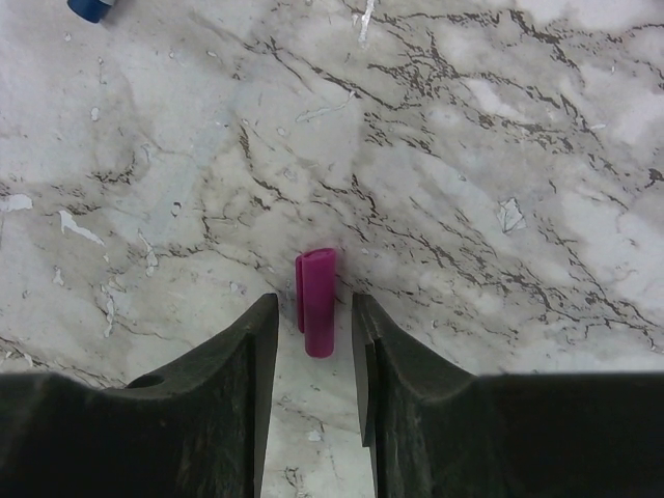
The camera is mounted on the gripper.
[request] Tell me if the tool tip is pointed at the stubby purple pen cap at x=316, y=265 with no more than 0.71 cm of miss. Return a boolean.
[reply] False
